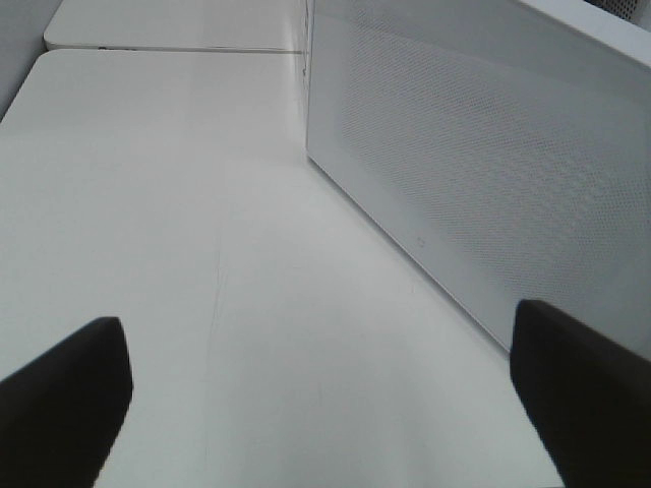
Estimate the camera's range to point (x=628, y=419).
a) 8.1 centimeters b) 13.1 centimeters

a) 8.1 centimeters

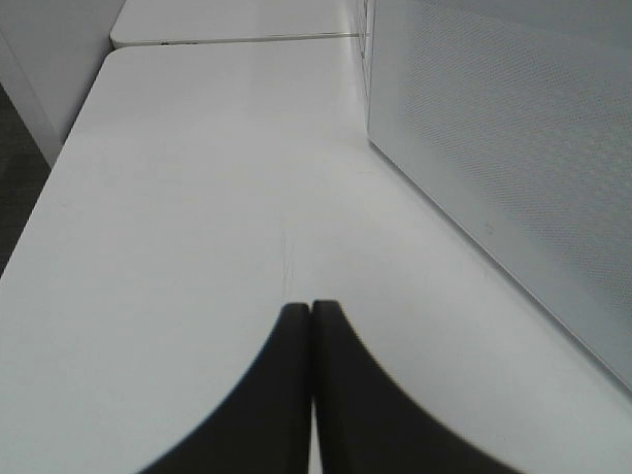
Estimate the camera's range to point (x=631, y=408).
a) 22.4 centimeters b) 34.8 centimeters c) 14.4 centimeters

b) 34.8 centimeters

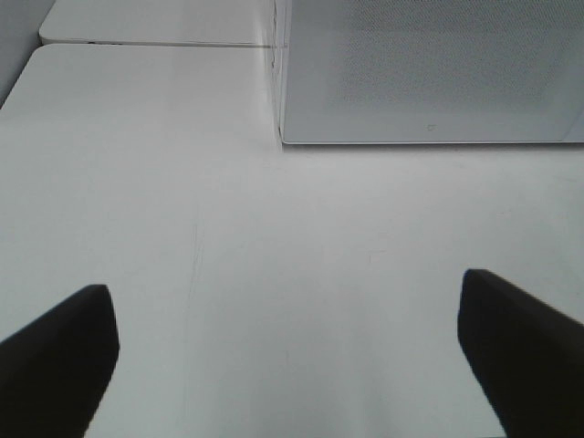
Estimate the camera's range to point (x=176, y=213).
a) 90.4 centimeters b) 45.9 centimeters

b) 45.9 centimeters

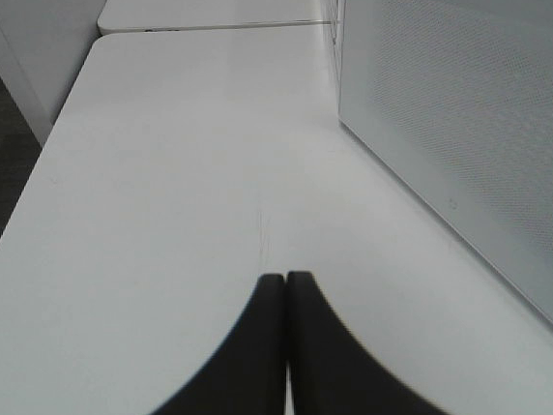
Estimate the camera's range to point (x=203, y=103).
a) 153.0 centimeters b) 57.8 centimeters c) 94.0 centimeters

b) 57.8 centimeters

